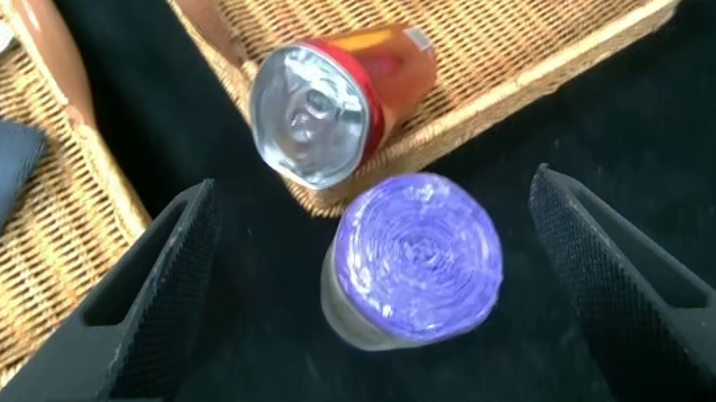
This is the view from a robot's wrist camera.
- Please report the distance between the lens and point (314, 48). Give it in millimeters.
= 155
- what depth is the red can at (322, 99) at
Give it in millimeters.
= 159
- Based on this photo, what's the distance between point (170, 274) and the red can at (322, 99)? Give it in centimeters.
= 9.4
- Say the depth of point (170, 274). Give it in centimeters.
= 8.6
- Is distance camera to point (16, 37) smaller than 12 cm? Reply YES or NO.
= NO
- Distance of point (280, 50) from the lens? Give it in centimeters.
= 15.7
